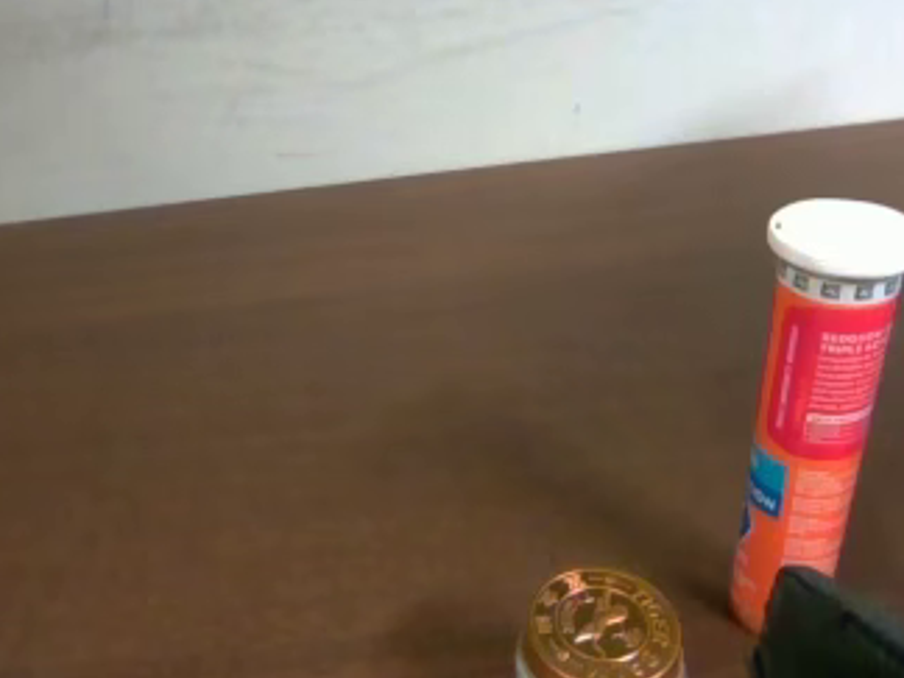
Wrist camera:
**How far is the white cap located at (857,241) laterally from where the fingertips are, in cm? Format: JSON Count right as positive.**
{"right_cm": 12.8}

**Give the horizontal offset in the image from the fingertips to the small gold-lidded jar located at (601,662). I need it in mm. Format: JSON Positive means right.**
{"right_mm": 66}

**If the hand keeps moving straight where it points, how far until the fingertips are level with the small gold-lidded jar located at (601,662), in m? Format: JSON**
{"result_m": 0.088}

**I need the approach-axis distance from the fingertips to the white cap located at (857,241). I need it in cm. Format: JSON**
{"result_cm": 13.2}

